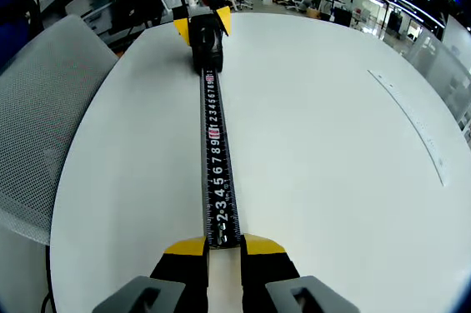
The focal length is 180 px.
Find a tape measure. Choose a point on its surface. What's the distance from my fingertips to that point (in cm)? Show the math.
Where the fingertips would meet: at (225, 235), depth: about 12.5 cm
Tape measure: at (223, 233), depth: about 11.1 cm
Ahead = object depth - fingertip depth = 11.1 - 12.5 = -1.4 cm
Right of the fingertips: about -0.1 cm
Down from the fingertips: about -0.8 cm
Distance = sqrt(ahead^2 + right^2 + down^2) = sqrt((-1.4)^2 + (-0.1)^2 + (-0.8)^2) = 1.6 cm
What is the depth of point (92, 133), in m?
0.204
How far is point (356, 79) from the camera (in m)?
0.235
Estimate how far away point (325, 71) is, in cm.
24.5
